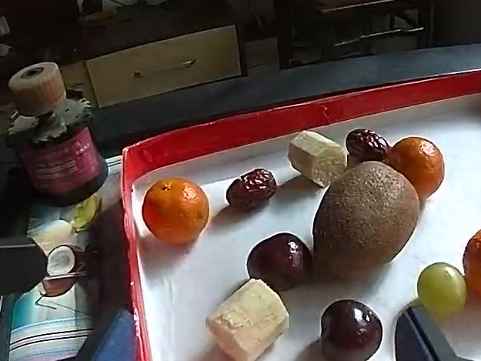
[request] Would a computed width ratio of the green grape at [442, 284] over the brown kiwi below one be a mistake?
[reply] no
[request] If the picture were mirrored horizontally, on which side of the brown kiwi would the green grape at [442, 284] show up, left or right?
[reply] left
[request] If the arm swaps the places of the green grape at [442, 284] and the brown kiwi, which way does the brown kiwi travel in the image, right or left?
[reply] right
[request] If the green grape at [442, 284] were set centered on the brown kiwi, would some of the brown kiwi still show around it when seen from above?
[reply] yes
